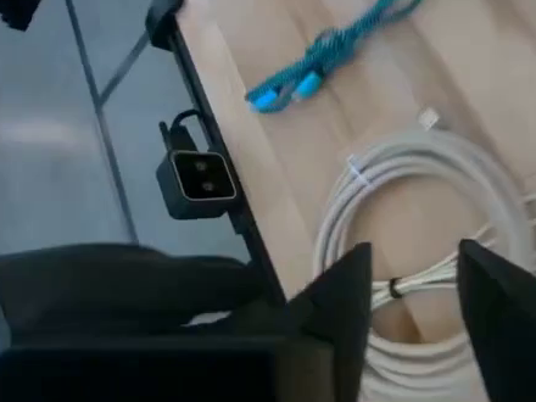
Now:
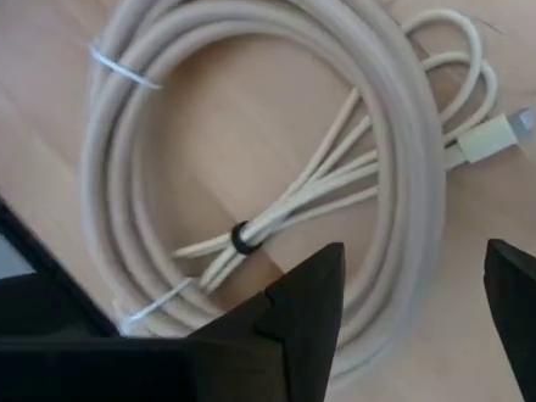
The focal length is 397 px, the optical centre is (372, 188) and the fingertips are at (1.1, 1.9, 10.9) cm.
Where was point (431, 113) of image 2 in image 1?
[531, 252]
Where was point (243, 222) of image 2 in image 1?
[397, 277]
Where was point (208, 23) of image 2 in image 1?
[412, 166]
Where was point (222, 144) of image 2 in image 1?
[397, 229]
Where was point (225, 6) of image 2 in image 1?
[425, 162]
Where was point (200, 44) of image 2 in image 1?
[404, 174]
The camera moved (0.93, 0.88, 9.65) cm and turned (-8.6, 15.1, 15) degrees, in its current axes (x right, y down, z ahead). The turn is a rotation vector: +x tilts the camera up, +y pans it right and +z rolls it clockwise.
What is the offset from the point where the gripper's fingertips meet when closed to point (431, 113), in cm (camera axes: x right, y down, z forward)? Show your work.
In image 1: (531, 252)
Lens distortion: small
Corrected for the turn = (531, 252) rotated by (8.6, -15.1, -15) degrees = (422, 163)
Shift in y = 163 − 113 = 50 px
Pixels from centre = 163 − 188 = -25 px
Depth = (focal length × move down − pixels from centre × move ahead) / shift = (397 × 0.88 − (-25) × 9.65) / 50 = (349.36 − (-241.25)) / 50 = 590.61 / 50 = 11.8 cm
Right of the camera = (x − centre x) × depth / focal length = (431 − 372) × 11.8 / 397 = 1.8 cm
Down from the camera = (y − centre y) × depth / focal length = (113 − 188) × 11.8 / 397 = -2.2 cm
Offset = (right, down, depth) − fingertips = (1.8, -2.2, 11.8) − (1.1, 1.9, 10.9) = (0.7, -4.1, 0.9) cm
Would closing now pinch that exact spot? no
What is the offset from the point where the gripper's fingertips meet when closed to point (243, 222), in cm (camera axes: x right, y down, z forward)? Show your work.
In image 1: (397, 277)
Lens distortion: small
Corrected for the turn = (397, 277) rotated by (8.6, -15.1, -15) degrees = (307, 221)
Shift in x = 307 − 243 = 64 px
Pixels from centre = 307 − 372 = -65 px
Depth = (focal length × move right − pixels from centre × move ahead) / shift = (397 × 0.93 − (-65) × 9.65) / 64 = (369.21 − (-627.25)) / 64 = 996.46 / 64 = 15.6 cm
Right of the camera = (x − centre x) × depth / focal length = (243 − 372) × 15.6 / 397 = -5.1 cm
Down from the camera = (y − centre y) × depth / focal length = (222 − 188) × 15.6 / 397 = 1.3 cm
Offset = (right, down, depth) − fingertips = (-5.1, 1.3, 15.6) − (1.1, 1.9, 10.9) = (-6.2, -0.6, 4.7) cm
Would closing now pinch that exact spot? no
